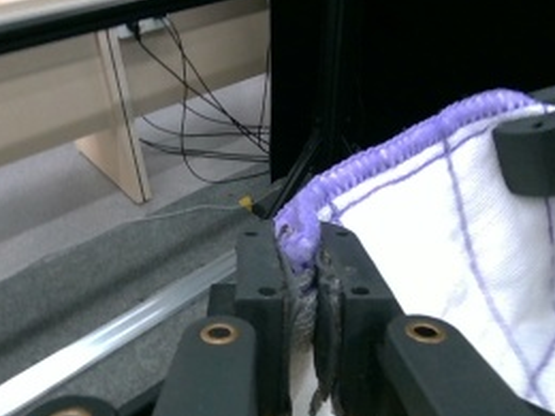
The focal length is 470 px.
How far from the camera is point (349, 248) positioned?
3.62 inches

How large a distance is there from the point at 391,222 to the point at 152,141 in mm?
2025

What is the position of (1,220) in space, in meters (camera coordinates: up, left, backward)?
(-0.046, 0.997, -1.617)

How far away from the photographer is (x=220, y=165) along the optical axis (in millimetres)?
1904

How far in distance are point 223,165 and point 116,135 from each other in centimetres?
47.4

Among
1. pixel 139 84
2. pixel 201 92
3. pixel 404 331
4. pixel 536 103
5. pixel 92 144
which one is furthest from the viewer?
pixel 92 144

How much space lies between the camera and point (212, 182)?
1.810 meters

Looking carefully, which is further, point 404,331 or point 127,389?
point 127,389

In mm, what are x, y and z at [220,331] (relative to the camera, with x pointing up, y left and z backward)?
(-19, 9, -70)

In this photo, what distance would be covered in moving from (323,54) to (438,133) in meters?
1.221

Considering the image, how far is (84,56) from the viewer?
4.373ft

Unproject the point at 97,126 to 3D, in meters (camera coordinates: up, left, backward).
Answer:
(0.260, 0.580, -1.471)

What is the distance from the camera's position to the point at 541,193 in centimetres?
13.7

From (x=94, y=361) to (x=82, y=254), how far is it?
0.437 m

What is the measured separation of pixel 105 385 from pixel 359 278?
1.186m

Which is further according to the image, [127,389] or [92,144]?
[92,144]

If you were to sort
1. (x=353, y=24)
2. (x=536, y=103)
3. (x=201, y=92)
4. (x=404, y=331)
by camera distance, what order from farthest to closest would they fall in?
(x=201, y=92)
(x=353, y=24)
(x=536, y=103)
(x=404, y=331)

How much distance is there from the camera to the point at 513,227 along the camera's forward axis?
0.151m

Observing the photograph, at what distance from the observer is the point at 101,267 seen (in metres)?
1.425

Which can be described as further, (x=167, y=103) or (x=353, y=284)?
(x=167, y=103)

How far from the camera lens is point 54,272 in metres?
1.406

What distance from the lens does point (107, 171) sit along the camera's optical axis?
5.973ft

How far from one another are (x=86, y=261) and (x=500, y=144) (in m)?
1.488
